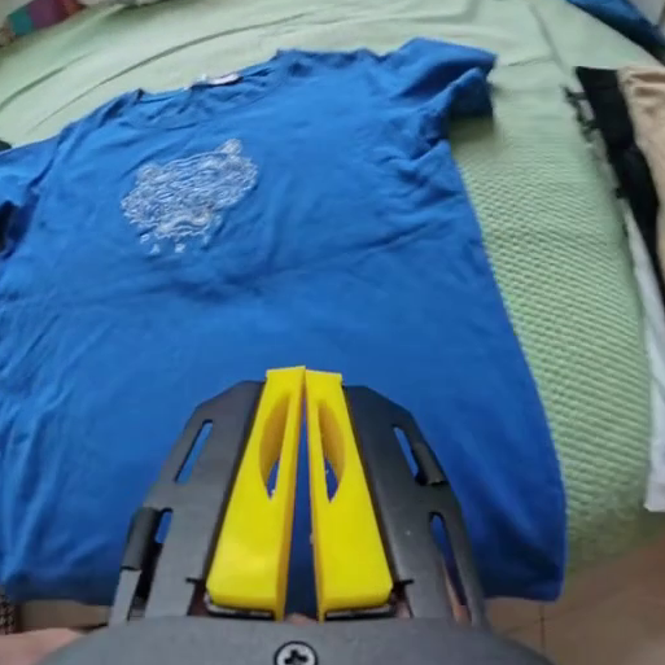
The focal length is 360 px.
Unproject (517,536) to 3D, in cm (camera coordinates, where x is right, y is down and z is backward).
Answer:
(10.6, 10.9, -16.6)

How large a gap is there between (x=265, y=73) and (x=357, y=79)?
10.0 centimetres

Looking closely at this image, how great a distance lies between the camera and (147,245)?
9.88 inches

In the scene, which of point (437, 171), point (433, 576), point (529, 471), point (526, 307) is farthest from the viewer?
point (437, 171)

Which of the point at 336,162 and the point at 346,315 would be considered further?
the point at 336,162

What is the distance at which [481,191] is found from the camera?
0.248 meters

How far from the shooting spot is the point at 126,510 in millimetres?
178

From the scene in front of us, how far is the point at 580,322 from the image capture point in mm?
207

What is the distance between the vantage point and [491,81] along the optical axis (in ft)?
1.047

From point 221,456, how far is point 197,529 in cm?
2.0

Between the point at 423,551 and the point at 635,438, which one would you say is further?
the point at 635,438

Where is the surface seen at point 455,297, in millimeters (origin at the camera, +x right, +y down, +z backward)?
(74, -22, -213)

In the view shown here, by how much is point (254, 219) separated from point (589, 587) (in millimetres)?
834

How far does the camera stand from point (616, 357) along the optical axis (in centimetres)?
19.7

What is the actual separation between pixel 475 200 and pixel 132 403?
26.9 centimetres

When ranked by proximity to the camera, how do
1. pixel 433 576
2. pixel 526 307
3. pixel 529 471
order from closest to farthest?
pixel 433 576 < pixel 529 471 < pixel 526 307

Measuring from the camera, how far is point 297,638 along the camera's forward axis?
0.133 ft

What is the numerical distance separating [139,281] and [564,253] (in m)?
0.304

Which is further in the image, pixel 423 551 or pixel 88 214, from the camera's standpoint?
pixel 88 214

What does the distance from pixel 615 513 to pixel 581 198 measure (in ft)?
0.766

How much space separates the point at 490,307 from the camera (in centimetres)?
20.7

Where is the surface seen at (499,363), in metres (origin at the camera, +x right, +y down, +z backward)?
(0.095, 0.015, -0.194)

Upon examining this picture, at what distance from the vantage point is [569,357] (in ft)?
0.648
